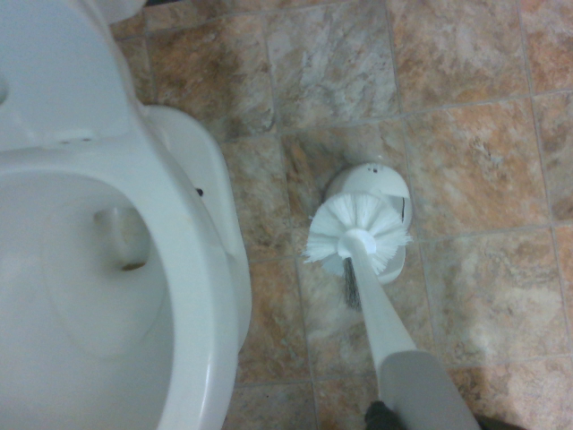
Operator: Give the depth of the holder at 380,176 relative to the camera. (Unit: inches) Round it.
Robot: About 27 inches
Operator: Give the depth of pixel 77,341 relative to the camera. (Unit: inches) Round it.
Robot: About 27 inches
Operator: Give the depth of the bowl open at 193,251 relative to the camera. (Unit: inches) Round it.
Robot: About 20 inches
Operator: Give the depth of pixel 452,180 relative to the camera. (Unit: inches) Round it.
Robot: About 33 inches
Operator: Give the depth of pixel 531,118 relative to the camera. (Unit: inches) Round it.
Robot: About 33 inches
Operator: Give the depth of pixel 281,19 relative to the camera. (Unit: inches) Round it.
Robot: About 34 inches
